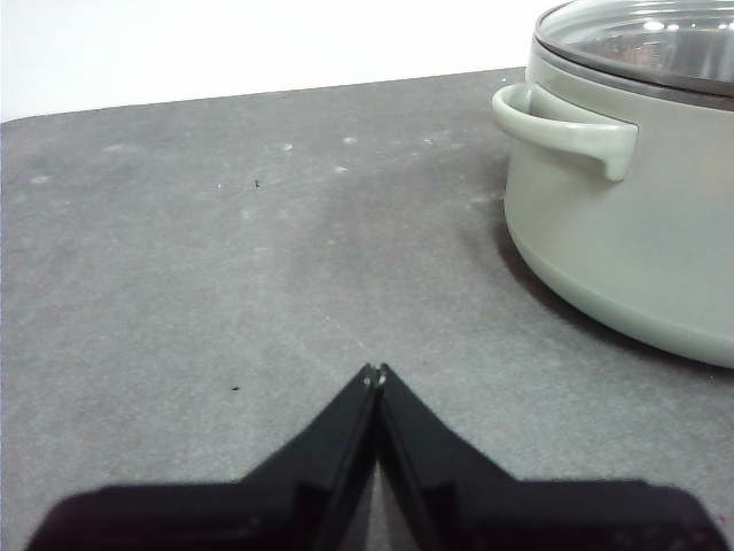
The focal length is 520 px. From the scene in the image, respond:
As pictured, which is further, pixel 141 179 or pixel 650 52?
pixel 141 179

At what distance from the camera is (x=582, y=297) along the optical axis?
10.70 inches

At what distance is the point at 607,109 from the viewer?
22.0 cm

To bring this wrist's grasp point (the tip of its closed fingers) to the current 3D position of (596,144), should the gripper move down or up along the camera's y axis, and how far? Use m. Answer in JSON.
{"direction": "up", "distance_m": 0.081}

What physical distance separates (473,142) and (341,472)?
0.478 m

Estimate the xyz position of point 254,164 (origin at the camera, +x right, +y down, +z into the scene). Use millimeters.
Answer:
(-117, -108, 504)

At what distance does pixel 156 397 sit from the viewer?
0.882ft

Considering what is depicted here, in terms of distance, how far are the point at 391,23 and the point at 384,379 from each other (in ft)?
2.165

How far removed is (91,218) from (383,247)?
246mm

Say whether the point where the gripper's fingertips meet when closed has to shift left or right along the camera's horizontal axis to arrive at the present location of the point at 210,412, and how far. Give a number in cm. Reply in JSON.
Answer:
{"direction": "left", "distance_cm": 8.2}

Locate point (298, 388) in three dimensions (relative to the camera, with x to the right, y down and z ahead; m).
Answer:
(-0.040, 0.058, 0.269)

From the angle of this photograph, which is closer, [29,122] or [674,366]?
[674,366]

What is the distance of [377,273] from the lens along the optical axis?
1.139 ft

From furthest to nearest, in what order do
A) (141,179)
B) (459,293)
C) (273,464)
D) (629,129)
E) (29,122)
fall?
(29,122) → (141,179) → (459,293) → (629,129) → (273,464)

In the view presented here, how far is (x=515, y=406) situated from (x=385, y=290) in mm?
113

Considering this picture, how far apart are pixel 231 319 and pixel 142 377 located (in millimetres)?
58

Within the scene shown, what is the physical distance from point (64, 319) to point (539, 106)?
302 mm

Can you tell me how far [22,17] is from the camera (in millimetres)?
600

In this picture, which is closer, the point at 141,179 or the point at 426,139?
the point at 141,179

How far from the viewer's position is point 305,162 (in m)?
0.503

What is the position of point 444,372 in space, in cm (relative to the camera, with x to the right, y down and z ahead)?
(3.6, 5.1, 27.3)

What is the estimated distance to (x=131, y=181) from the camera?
0.485m

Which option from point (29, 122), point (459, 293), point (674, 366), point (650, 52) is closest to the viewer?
point (674, 366)

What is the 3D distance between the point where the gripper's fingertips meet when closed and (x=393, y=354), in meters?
0.154

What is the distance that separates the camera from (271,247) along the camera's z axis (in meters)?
0.381

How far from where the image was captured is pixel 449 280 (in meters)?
0.337

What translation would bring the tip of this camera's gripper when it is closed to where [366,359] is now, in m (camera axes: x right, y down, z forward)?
(-0.005, 0.019, 0.151)
